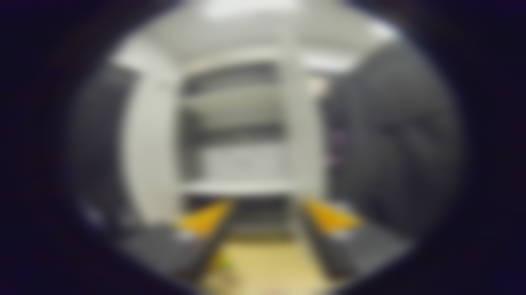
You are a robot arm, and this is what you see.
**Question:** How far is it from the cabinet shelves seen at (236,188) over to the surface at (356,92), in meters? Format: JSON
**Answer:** {"value_m": 1.277}

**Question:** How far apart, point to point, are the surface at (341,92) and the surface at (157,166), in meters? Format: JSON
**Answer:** {"value_m": 1.366}

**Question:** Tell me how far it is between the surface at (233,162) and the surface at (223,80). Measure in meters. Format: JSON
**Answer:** {"value_m": 0.528}

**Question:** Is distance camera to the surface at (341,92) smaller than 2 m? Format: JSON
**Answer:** {"value": true}

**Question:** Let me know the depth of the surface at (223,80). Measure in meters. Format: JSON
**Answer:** {"value_m": 0.596}

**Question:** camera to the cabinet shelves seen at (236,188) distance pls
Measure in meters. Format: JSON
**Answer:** {"value_m": 0.514}

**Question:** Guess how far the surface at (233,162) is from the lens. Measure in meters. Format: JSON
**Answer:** {"value_m": 0.733}

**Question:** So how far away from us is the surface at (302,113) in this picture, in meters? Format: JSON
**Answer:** {"value_m": 0.247}

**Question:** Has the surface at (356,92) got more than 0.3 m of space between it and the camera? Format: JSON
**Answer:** {"value": true}

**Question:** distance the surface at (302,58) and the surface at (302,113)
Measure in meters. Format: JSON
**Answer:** {"value_m": 0.146}

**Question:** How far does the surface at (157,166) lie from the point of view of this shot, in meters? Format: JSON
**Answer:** {"value_m": 0.353}

